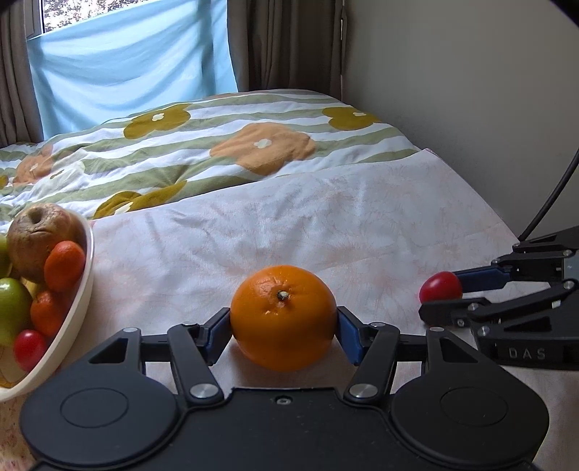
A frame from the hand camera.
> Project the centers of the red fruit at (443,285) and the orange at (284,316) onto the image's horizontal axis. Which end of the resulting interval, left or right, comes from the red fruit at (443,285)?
right
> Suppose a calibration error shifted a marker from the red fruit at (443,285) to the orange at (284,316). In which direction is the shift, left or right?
left
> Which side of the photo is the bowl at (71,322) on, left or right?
left
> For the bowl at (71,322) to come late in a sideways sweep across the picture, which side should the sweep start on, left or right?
right
